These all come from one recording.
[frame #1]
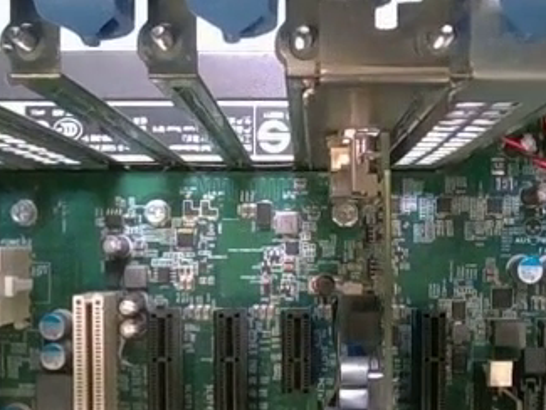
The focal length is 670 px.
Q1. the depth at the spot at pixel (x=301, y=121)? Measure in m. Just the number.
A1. 0.136

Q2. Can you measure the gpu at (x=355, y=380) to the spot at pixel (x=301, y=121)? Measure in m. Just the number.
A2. 0.067

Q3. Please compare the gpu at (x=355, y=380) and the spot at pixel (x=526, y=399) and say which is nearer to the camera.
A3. gpu at (x=355, y=380)

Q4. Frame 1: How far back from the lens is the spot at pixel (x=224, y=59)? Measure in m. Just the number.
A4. 0.101

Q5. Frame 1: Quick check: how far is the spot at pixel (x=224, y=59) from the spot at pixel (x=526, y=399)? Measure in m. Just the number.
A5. 0.149

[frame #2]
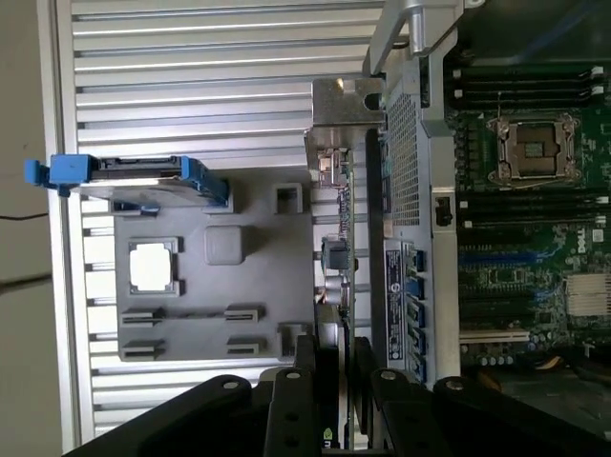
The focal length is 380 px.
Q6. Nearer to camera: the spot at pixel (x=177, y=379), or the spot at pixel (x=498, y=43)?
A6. spot at pixel (x=498, y=43)

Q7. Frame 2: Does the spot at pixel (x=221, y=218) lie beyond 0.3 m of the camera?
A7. Yep.

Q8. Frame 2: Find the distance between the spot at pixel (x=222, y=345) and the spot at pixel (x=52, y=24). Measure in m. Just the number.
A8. 0.405

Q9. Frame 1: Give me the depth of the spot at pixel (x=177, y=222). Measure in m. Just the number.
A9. 0.206

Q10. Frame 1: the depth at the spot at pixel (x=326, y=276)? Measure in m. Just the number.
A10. 0.201

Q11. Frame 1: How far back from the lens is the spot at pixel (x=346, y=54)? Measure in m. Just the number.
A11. 0.099

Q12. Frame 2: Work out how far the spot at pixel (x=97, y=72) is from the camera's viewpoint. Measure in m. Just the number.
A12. 0.418

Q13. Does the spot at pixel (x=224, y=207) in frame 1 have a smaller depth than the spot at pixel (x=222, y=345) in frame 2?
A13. Yep.

